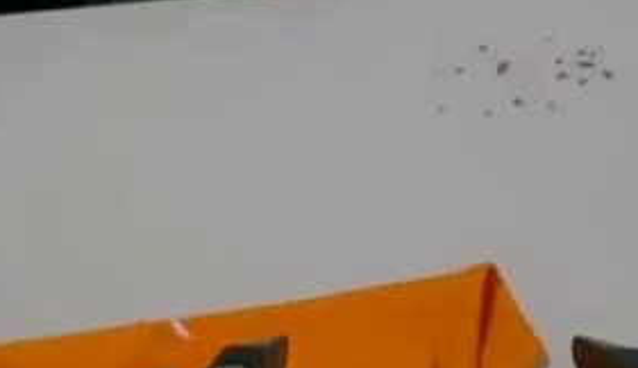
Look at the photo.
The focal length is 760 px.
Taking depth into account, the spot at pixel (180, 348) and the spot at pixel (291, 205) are 11 cm apart.
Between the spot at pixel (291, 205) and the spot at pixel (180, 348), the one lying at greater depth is the spot at pixel (291, 205).
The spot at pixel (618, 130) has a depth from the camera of 42 cm.
